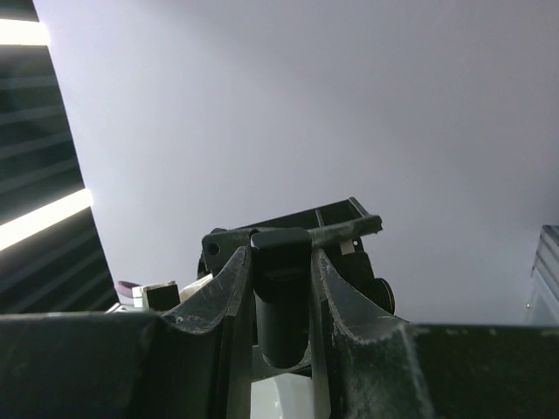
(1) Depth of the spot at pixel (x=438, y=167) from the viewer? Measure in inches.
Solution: 21.4 inches from the camera.
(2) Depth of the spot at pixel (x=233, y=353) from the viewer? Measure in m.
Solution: I'd estimate 0.078 metres.
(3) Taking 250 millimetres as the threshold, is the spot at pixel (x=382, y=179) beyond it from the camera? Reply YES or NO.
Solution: YES
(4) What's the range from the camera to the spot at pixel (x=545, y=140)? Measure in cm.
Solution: I'd say 48.4 centimetres.
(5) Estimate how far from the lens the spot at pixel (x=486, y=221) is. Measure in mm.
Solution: 557 millimetres.
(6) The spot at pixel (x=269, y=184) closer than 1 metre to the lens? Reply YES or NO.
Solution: YES
